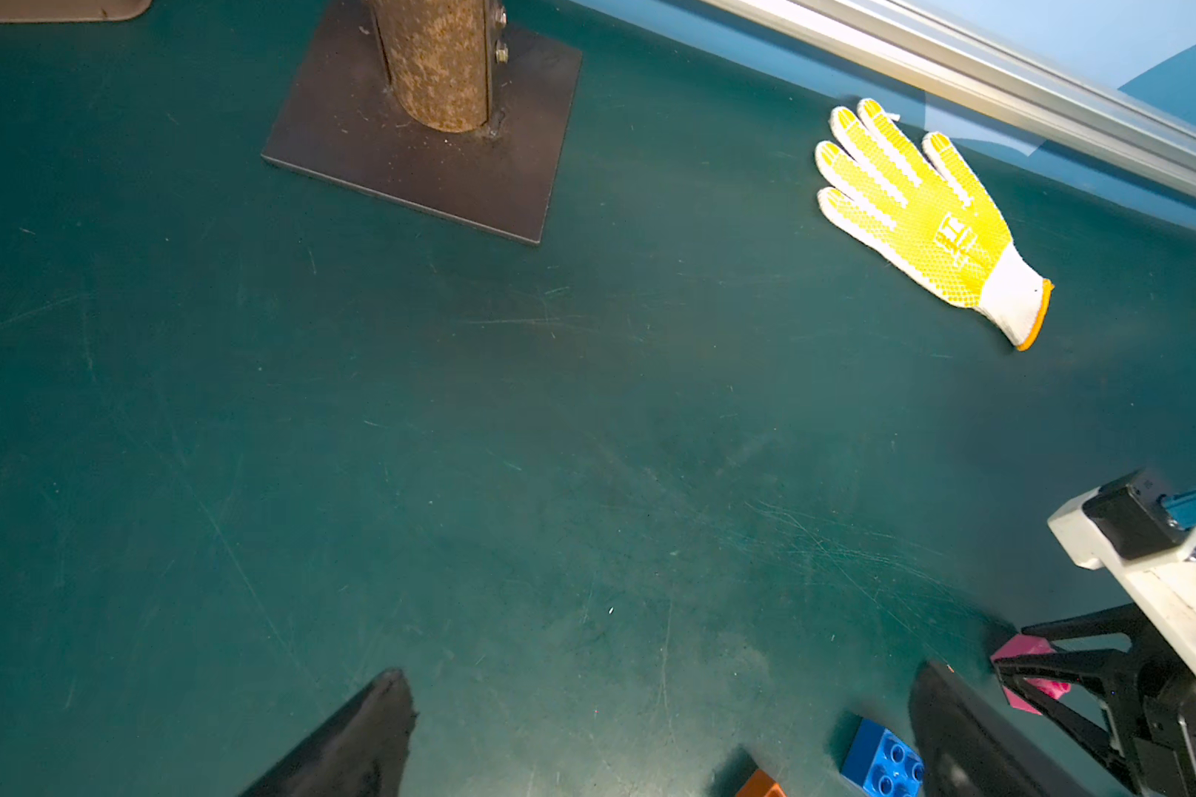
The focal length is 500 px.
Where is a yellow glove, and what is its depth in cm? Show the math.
Location: (914, 209)
Endpoints: (841, 145), (1050, 293)
Size in pixels = sqrt((1050 - 841)^2 + (293 - 145)^2) = 256 px
Actual size ≈ 20.3 cm
Distance = focal length * actual size / size in pixels = 500 * 20.3 / 256 = 39.6 cm
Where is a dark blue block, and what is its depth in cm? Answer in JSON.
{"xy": [884, 767], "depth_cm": 26.4}
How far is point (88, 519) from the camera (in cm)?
20.6
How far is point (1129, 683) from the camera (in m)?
0.24
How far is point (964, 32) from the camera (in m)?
0.35
